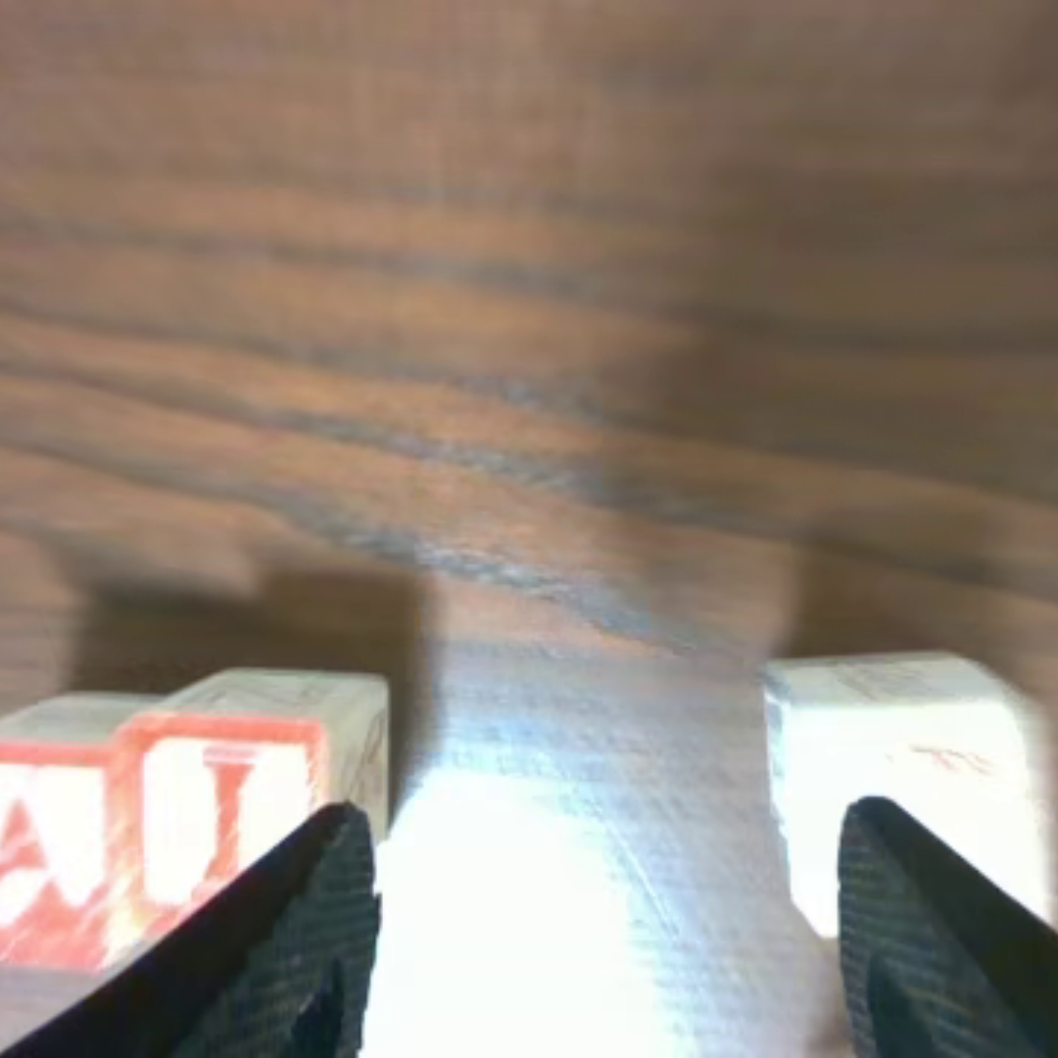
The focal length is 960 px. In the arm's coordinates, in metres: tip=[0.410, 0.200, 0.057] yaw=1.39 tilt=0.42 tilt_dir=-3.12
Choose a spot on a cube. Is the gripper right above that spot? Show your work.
Cube: at (10, 821)
Where the gripper would land: (627, 729)
Error right in the image ≈ -0.087 m
Error up in the image ≈ -0.009 m
Image right, in the arm's axes = (cos(yaw), sin(yaw)) = (cos(1.39), sin(1.39)) = (0.180, 0.984)
Image up, in the arm's axes = (-sin(yaw), cos(yaw)) = (-0.984, 0.180)
Move = error right · image right + error up · image up = -0.087 · (0.180, 0.984) + (-0.009) · (-0.984, 0.180) = (-0.007, -0.087) m
Goal = tip + move = (0.410, 0.200) + (-0.007, -0.087) = (0.403, 0.113) m
Length of the move = √((-0.007)² + (-0.087)²) = 0.087 m
Lined up (within 0.02 m)? 0.087 ≥ 0.02, so no
